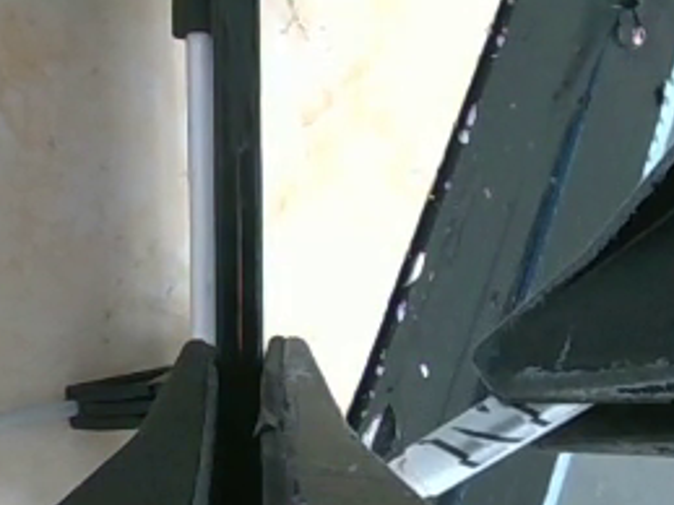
Depth estimate for the spot at (170, 230), please. [centimeters] Format: JSON

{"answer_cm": 35.1}

Depth estimate for the spot at (303, 165), please. [centimeters] Format: JSON

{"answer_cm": 39.2}

Depth estimate for the spot at (277, 480), please. [centimeters] Format: JSON

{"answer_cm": 9.7}

Depth estimate for the spot at (657, 475), please. [centimeters] Format: JSON

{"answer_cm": 55.4}

Depth estimate for the spot at (631, 441), please. [centimeters] Format: JSON

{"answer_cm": 19.7}

Depth estimate for the spot at (102, 53), please. [centimeters] Format: JSON

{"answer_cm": 33.2}

From the camera, how far is the spot at (422, 170) (centimeters)? Format: JSON

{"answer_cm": 43.6}

